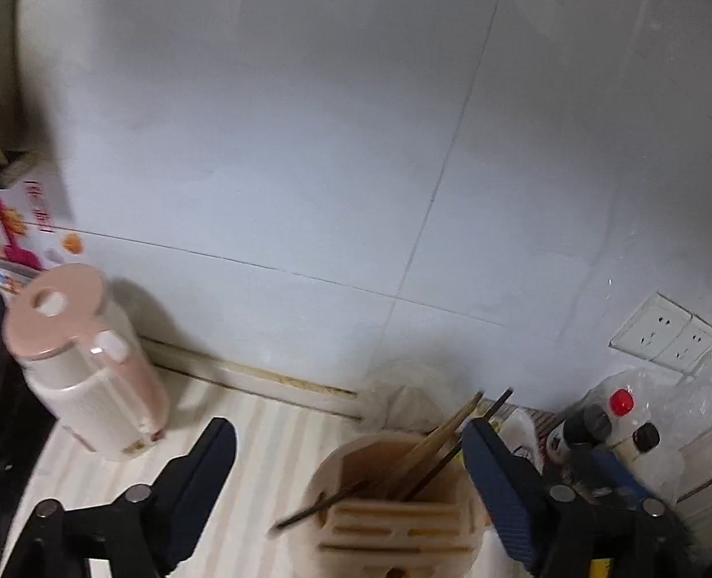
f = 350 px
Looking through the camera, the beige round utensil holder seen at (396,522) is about 8 inches away.
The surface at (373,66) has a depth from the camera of 8 inches.
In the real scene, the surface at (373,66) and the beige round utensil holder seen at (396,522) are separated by 13 inches, point to point.
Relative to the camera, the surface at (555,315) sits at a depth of 13 inches.
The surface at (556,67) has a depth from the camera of 7 inches.
